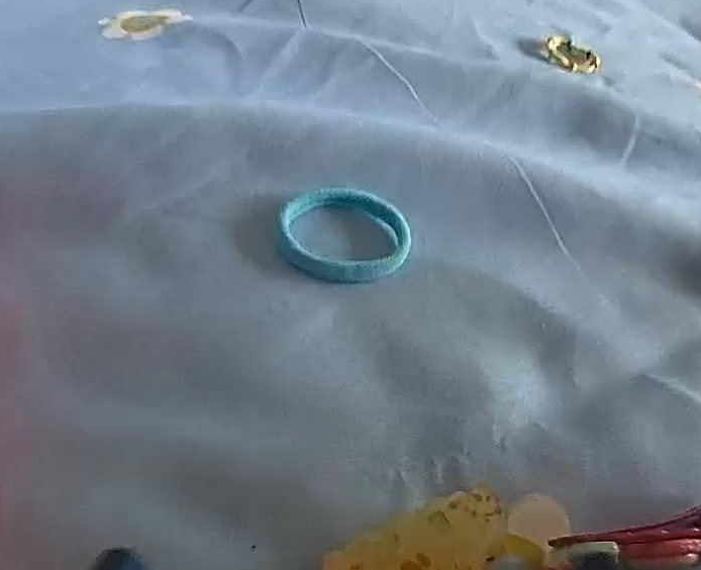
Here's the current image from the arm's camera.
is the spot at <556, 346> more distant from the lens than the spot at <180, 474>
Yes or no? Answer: yes
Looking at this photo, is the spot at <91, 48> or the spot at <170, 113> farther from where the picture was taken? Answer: the spot at <91, 48>
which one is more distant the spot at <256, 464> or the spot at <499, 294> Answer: the spot at <499, 294>
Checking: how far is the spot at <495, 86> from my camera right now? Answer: about 258 mm
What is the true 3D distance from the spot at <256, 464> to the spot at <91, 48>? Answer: about 234 mm
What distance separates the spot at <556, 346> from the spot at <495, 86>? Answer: about 134 mm
